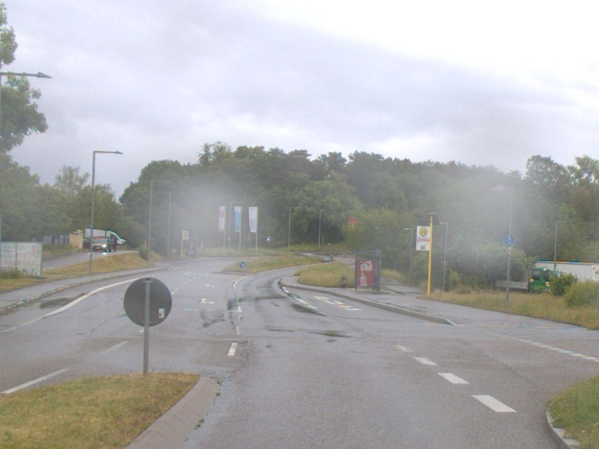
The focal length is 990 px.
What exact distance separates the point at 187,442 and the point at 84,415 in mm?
1196

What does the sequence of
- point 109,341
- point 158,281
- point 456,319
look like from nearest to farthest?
point 158,281
point 109,341
point 456,319

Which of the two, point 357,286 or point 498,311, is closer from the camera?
point 498,311

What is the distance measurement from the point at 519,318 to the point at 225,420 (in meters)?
22.8

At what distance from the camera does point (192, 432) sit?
9576mm

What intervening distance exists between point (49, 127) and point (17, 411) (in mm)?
35020

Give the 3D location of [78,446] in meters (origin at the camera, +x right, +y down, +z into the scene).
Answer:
(-1.69, 1.63, 7.75)

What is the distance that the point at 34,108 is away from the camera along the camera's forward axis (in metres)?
42.9

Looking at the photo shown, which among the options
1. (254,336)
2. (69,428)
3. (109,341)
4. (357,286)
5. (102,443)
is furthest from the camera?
(357,286)

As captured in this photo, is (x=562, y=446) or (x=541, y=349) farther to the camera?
(x=541, y=349)

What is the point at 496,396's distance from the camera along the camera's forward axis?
12332mm

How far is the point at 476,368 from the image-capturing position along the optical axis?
1624 cm

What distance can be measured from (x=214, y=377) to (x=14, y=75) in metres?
28.2

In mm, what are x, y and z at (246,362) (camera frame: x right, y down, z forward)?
(-919, 2285, 17172)

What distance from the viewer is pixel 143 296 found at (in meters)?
12.8

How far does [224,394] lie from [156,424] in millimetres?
3403

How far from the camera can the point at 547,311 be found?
32869 millimetres

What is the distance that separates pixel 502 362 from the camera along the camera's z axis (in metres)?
17.6

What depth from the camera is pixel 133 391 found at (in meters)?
11.2

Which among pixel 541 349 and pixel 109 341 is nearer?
pixel 541 349

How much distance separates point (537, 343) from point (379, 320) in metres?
10.6

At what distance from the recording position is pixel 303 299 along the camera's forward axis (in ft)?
167

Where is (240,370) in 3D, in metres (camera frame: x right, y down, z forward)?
(-0.94, 2.22, 15.85)
